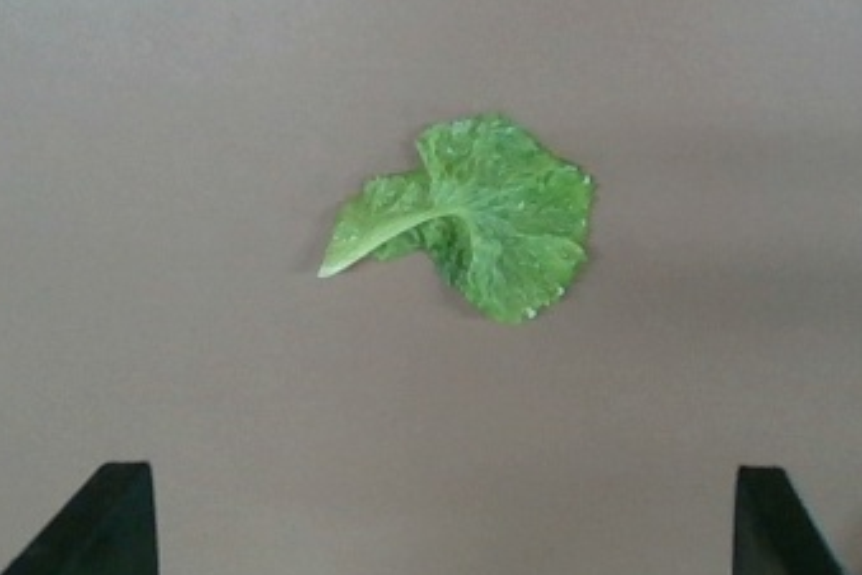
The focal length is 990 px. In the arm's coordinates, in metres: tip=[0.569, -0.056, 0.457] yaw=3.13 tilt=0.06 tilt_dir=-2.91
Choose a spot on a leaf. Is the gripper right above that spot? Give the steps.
Leaf: pixel (494, 204)
Spot straight below the gripper: (451, 199)
Gap right in the image ≈ 0.026 m
Gap up in the image ≈ -0.004 m
Image right, in the arm's axes = (cos(yaw), sin(yaw)) = (cos(3.13), sin(3.13)) = (-1.000, 0.012)
Image up, in the arm's axes = (-sin(yaw), cos(yaw)) = (-0.012, -1.000)
Move = gap right * image right + gap up * image up = 0.026 * (-1.000, 0.012) + (-0.004) * (-0.012, -1.000) = (-0.026, 0.004) m
New position = tip + move = (0.569, -0.056) + (-0.026, 0.004) = (0.543, -0.052) m
Distance to move = sqrt((-0.026)^2 + 0.004^2) = 0.026 m
Lined up (within 0.02 m)? 0.026 >= 0.02, so no
